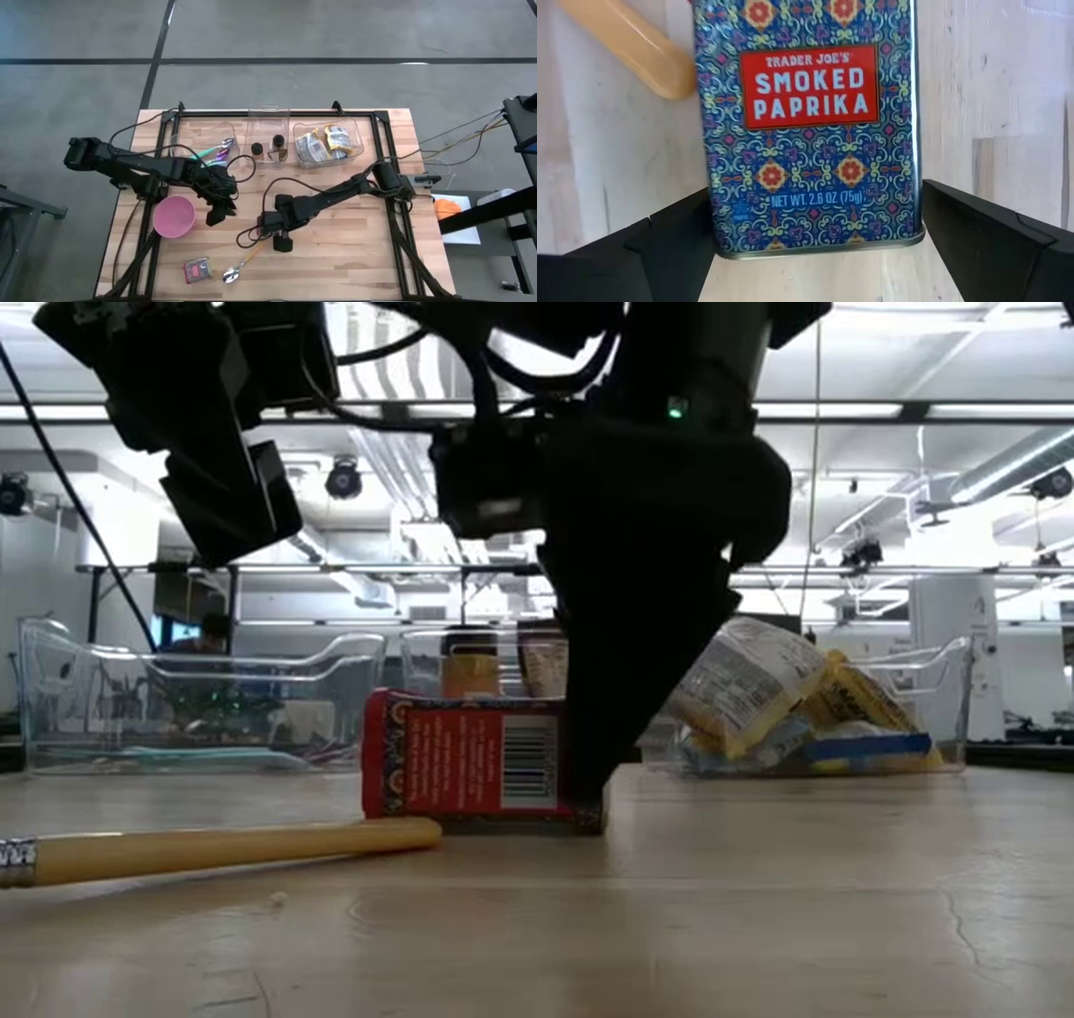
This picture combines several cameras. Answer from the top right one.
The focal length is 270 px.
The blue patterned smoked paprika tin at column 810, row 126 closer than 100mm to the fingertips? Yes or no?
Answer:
Yes
